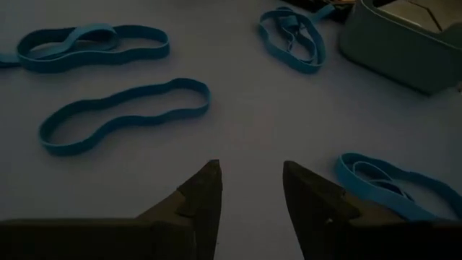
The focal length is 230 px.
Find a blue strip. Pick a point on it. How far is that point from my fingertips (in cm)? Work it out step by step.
Where the fingertips would meet: at (254, 173), depth ~ 11.0 cm
Blue strip: at (68, 149), depth ~ 18.5 cm
Forward = object depth - fingertip depth = 18.5 - 11.0 = 7.5 cm
Right of the fingertips ~ -14.1 cm
Down from the fingertips ~ -0.6 cm
Total distance = sqrt(forward**2 + right**2 + down**2) = sqrt(7.5**2 + (-14.1)**2 + (-0.6)**2) = 16.0 cm
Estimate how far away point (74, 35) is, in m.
0.250
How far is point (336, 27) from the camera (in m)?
0.464
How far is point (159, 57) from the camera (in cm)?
28.5
